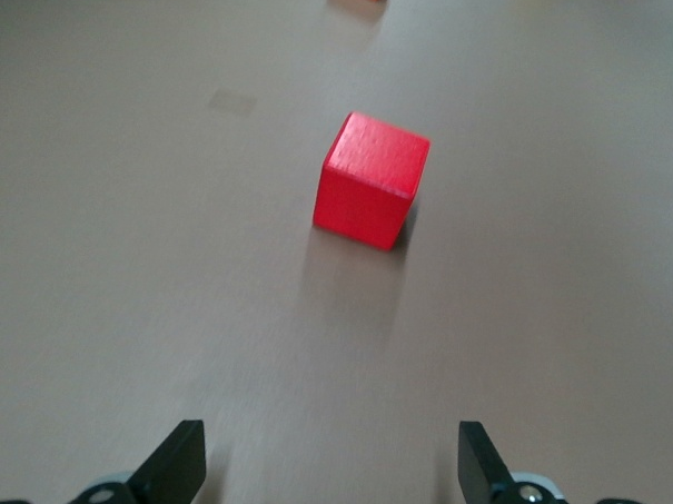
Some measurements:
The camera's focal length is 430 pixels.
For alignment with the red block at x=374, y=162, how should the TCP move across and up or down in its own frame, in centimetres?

Right by 1.8 cm, up by 11.2 cm.

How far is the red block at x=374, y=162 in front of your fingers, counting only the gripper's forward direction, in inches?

Roughly 2.8 in.

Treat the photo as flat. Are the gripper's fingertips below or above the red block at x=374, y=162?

Below.

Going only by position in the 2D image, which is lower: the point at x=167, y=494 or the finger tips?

The point at x=167, y=494.

